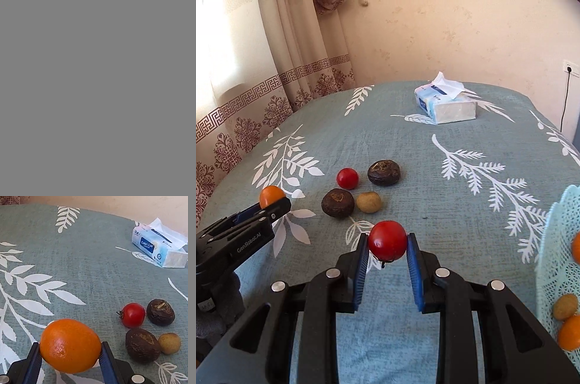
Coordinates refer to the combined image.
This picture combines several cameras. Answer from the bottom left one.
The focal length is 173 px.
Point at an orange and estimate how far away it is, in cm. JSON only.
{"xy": [70, 345], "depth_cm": 10.2}
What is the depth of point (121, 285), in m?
0.250
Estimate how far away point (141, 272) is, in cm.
28.6
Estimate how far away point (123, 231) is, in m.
0.425
